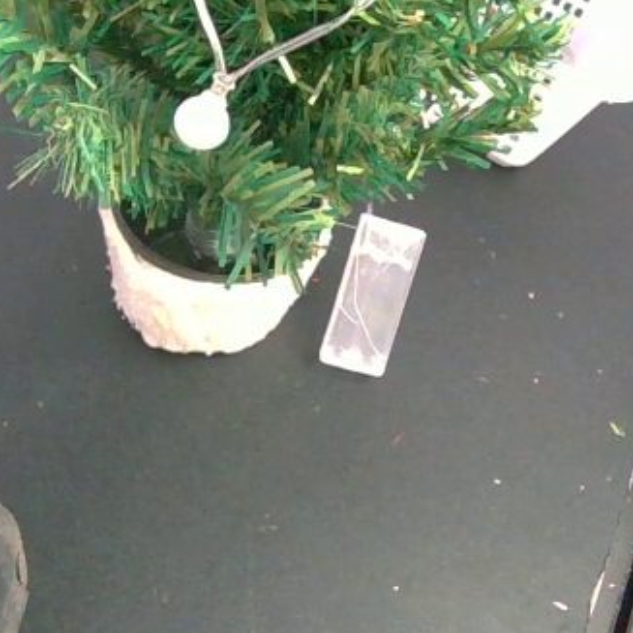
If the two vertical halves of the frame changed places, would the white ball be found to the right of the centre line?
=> yes
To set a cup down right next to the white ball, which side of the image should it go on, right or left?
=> left
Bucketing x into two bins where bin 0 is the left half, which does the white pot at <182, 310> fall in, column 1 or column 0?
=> column 0
